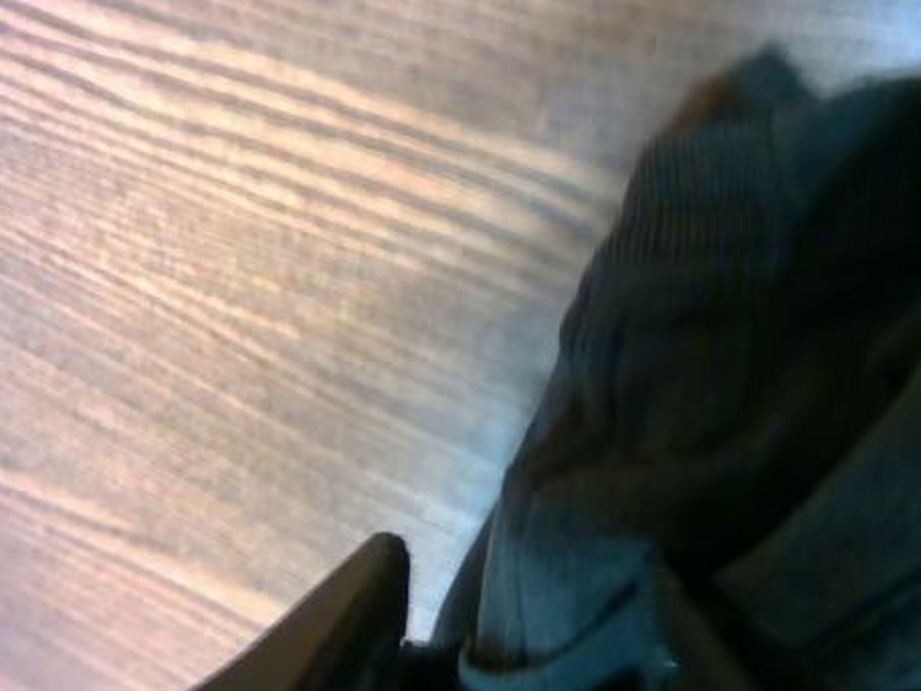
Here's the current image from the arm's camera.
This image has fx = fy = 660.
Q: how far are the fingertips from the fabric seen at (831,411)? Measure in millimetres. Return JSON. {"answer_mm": 58}
